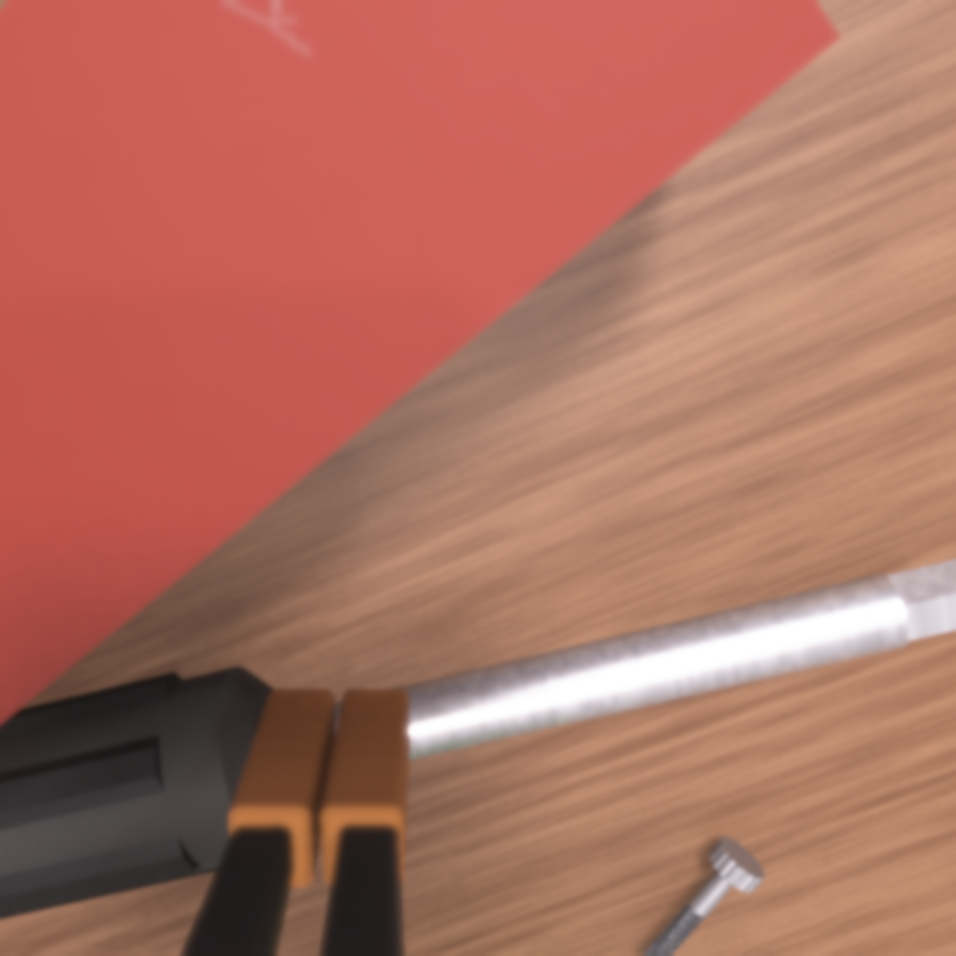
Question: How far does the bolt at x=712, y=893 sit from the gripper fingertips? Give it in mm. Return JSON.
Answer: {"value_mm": 65}

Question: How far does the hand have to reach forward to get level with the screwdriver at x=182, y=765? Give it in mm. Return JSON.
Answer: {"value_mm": 8}

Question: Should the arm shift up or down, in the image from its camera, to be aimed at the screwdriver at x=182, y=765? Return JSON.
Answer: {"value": "down"}

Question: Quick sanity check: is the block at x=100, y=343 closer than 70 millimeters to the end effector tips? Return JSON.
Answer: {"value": true}

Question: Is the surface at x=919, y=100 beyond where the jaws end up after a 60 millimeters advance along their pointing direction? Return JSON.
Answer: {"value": false}

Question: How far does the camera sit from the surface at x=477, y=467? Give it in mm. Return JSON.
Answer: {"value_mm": 121}

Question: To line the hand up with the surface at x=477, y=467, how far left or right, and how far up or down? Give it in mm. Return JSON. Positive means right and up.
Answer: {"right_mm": 15, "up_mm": 18}

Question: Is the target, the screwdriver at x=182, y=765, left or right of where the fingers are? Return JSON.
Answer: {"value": "left"}

